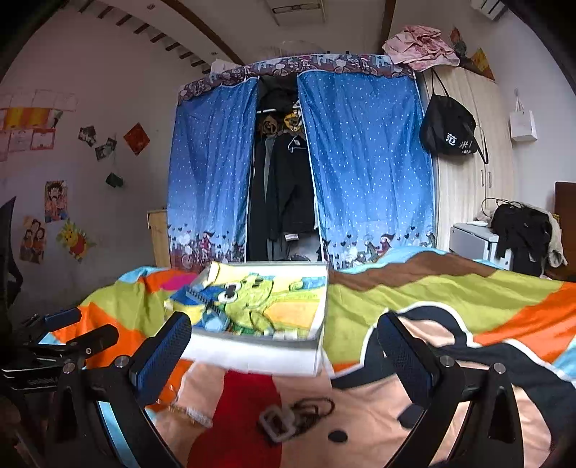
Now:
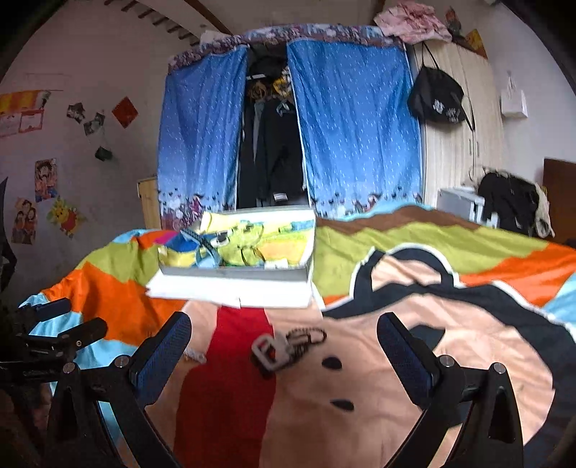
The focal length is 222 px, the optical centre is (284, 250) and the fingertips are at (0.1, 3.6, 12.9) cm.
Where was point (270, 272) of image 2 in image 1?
[279, 342]
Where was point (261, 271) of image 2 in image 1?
[270, 341]
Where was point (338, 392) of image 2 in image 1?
[341, 464]
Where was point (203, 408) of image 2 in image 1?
out of view
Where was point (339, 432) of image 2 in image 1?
out of view
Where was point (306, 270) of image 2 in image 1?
[317, 340]
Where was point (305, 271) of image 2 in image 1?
[315, 342]
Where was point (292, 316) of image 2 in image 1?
[301, 384]
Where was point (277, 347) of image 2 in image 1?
[283, 419]
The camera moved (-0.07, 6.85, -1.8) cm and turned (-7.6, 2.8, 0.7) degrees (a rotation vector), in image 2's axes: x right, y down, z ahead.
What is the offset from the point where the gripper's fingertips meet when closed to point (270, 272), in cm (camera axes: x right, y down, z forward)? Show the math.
Match in image 1: (279, 342)
Lens distortion: too large to triangulate
Depth by eye ≈ 39.0 cm
Right of the camera = (x - centre x) · depth / focal length = (270 - 284) · 39.0 / 222 = -2.5 cm
Down from the camera = (y - centre y) · depth / focal length = (272 - 250) · 39.0 / 222 = 3.9 cm
Offset = (right, down, depth) - fingertips = (-2.5, 3.9, 39.0) - (0.1, 3.6, 12.9) = (-2.6, 0.3, 26.1) cm
If I closed now, would that point be between the fingertips? no
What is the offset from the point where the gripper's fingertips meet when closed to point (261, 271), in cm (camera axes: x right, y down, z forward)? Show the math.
Match in image 1: (270, 341)
Lens distortion: too large to triangulate
Depth by eye ≈ 39.3 cm
Right of the camera = (x - centre x) · depth / focal length = (261 - 284) · 39.3 / 222 = -4.1 cm
Down from the camera = (y - centre y) · depth / focal length = (271 - 250) · 39.3 / 222 = 3.7 cm
Offset = (right, down, depth) - fingertips = (-4.1, 3.7, 39.3) - (0.1, 3.6, 12.9) = (-4.2, 0.1, 26.4) cm
If I closed now, would that point be between the fingertips? no
